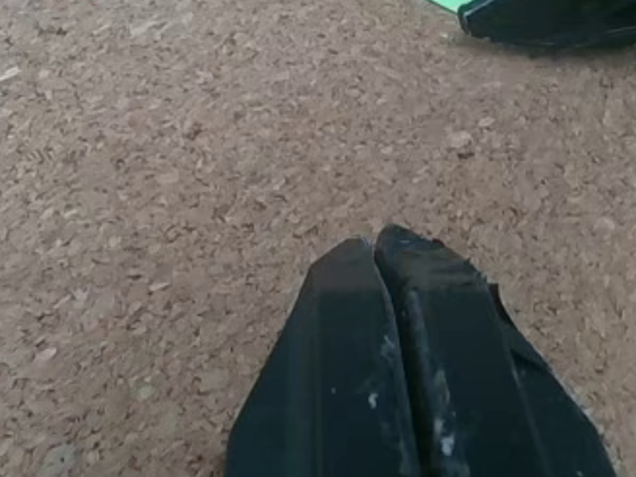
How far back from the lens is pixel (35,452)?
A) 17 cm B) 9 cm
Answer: B) 9 cm
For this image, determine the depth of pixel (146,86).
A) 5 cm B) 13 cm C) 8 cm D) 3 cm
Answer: B) 13 cm
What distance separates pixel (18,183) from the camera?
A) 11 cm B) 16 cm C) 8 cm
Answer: A) 11 cm
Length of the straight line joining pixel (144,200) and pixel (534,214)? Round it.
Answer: 6 cm
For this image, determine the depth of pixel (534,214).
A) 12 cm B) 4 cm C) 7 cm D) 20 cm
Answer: A) 12 cm
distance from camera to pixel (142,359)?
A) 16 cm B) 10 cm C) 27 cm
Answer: B) 10 cm
